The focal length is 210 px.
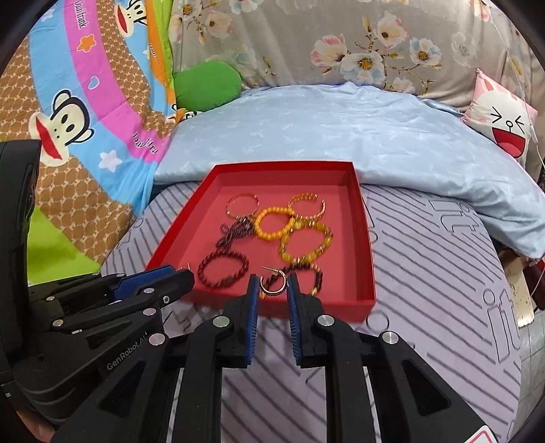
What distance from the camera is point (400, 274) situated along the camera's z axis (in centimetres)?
21.4

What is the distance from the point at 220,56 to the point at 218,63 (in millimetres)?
58

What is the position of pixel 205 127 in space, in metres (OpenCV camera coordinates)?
(-0.221, -0.329, 0.597)

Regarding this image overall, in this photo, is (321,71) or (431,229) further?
(321,71)

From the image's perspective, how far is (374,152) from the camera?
35.6 centimetres

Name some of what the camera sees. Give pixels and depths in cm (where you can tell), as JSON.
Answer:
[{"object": "grey striped bed sheet", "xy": [425, 272], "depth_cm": 20.7}, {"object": "small gold hoop earring", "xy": [272, 285]}]

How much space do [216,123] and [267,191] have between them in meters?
0.41

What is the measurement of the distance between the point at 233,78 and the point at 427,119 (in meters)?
0.88

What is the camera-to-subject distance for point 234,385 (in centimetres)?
15.8

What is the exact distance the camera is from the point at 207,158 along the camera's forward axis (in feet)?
1.34

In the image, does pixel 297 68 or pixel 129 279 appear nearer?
pixel 129 279

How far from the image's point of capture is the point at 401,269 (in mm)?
218

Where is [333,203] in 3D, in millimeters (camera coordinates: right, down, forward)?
(92, -40, 315)

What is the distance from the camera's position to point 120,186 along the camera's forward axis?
0.39 m

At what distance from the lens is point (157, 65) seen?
543 mm

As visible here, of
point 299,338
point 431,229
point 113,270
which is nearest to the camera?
point 299,338

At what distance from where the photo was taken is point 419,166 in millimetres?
314

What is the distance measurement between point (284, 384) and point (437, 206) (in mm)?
350
